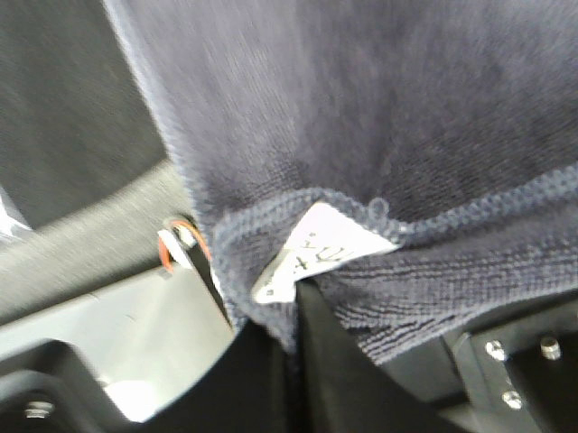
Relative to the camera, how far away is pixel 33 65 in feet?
0.717

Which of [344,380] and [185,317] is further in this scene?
[185,317]

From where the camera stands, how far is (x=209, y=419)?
0.061 meters

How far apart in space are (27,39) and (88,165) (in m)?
0.066

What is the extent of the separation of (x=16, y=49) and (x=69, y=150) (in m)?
0.053

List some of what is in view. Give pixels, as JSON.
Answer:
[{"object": "white sewn-in label", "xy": [315, 252]}]

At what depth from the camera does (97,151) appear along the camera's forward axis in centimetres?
23.5

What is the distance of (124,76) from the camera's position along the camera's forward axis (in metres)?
0.221

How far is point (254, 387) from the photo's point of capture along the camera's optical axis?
71mm

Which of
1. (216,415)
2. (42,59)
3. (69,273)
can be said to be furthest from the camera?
(69,273)

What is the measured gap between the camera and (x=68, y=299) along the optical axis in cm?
27.5

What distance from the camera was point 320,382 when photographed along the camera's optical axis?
72 mm

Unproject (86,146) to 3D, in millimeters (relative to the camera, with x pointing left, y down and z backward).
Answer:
(105, -26, -234)

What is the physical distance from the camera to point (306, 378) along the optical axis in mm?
78

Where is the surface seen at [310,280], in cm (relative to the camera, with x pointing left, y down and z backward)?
(-0.6, 2.2, -11.9)

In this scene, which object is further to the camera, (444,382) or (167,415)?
(444,382)

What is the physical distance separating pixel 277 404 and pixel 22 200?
0.233m
